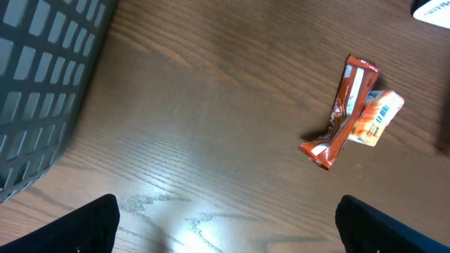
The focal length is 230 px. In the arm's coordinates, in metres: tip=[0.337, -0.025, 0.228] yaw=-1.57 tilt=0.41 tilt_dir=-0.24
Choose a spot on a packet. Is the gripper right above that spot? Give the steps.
Packet: at (322, 150)
Going straight down, the gripper lands at: (209, 139)
Offset right in the image ≈ 0.155 m
Offset up in the image ≈ -0.009 m
Image right, in the arm's axes = (cos(yaw), sin(yaw)) = (cos(-1.57), sin(-1.57)) = (0.001, -1.000)
Image up, in the arm's axes = (-sin(yaw), cos(yaw)) = (1.000, 0.001)
Move = offset right · image right + offset up · image up = 0.155 · (0.001, -1.000) + (-0.009) · (1.000, 0.001) = (-0.009, -0.155) m
Goal = tip + move = (0.337, -0.025) + (-0.009, -0.155) = (0.328, -0.180) m
Distance to move = √((-0.009)² + (-0.155)²) = 0.155 m
Lined up (within 0.02 m)? 0.155 ≥ 0.02, so no
